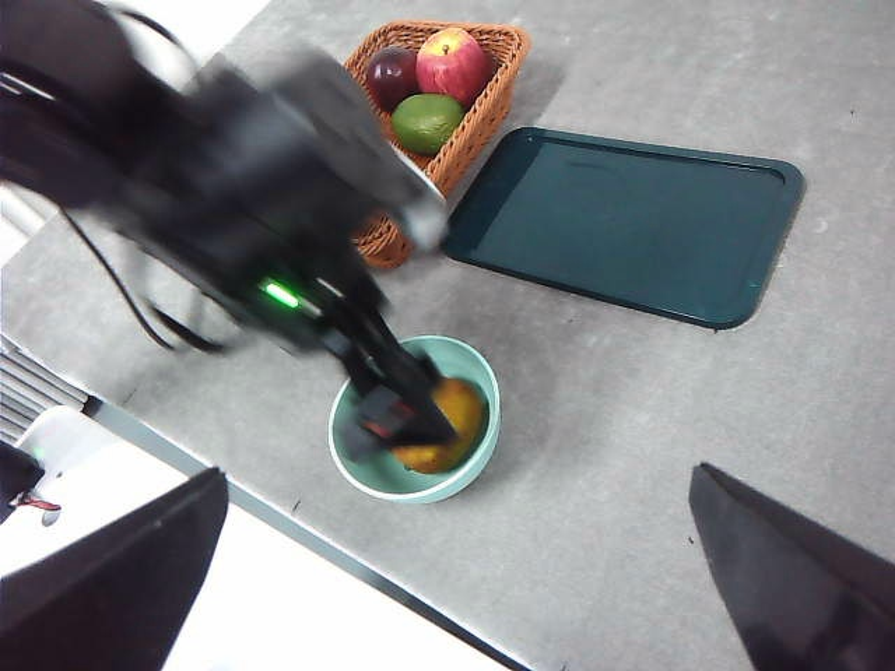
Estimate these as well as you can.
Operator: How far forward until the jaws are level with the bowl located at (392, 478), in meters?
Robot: The bowl located at (392, 478) is 0.260 m ahead.
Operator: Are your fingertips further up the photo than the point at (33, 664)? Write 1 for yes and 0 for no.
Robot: 1.
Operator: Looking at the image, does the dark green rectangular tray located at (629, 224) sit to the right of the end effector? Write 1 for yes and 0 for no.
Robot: 1
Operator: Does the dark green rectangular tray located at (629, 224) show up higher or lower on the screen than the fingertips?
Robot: In the photo, the dark green rectangular tray located at (629, 224) appears higher than the fingertips.
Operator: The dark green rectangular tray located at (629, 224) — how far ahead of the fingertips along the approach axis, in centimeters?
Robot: 40.9 cm along the approach axis.
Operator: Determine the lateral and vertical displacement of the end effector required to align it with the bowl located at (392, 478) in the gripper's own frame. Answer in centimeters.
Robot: In gripper coordinates, pointing the fingers straight at the bowl located at (392, 478) calls for a shift of 4.5 cm to the left and 17.5 cm down.
